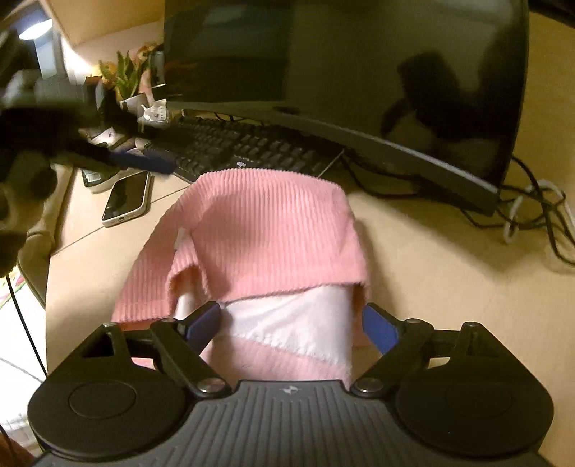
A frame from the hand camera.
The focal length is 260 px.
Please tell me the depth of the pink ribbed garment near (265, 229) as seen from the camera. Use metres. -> 0.186m.
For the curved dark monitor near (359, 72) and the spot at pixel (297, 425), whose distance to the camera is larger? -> The curved dark monitor near (359, 72).
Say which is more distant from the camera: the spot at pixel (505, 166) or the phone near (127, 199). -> The phone near (127, 199).
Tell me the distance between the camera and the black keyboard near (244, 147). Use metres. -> 0.377m.
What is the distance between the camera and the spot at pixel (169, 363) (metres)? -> 0.070m.
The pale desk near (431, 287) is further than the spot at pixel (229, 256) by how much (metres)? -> 0.056m.
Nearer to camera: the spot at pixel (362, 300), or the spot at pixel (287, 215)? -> The spot at pixel (362, 300).
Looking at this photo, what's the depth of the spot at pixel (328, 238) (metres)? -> 0.179m.
